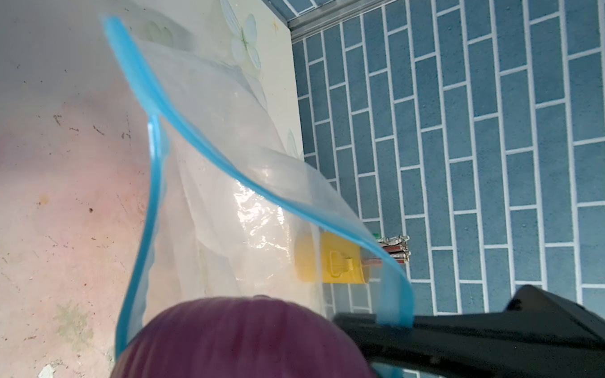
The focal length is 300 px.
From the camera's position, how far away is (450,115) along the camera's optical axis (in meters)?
0.64

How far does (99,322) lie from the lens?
0.633 feet

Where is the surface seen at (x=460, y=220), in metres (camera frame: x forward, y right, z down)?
(0.642, 0.290, 0.060)

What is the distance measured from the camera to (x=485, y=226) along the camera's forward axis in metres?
0.63

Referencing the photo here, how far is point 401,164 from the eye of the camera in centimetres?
67.5

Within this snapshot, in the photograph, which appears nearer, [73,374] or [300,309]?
[300,309]

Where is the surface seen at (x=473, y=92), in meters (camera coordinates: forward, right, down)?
(0.631, 0.294, -0.157)

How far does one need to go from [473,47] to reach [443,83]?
6.5cm

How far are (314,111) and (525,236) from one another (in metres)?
0.45

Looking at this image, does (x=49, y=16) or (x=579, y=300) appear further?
(x=579, y=300)

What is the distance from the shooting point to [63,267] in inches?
6.90

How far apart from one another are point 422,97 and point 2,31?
25.34 inches

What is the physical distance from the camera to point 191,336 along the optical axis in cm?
6.2

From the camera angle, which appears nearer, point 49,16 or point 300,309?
point 300,309

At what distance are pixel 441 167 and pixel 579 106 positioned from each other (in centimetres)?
19.5

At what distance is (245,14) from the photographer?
47.5 centimetres

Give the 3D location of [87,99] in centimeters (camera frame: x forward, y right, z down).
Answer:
(21.0, -16.5, -6.5)

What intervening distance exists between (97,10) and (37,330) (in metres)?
0.23

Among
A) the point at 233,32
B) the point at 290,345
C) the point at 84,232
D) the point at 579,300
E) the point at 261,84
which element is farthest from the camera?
the point at 579,300

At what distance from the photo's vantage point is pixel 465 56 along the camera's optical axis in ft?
2.08

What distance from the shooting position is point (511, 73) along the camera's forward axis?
2.010 ft

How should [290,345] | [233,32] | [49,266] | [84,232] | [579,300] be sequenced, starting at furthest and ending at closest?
[579,300] > [233,32] > [84,232] > [49,266] > [290,345]

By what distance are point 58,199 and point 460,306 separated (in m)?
0.69
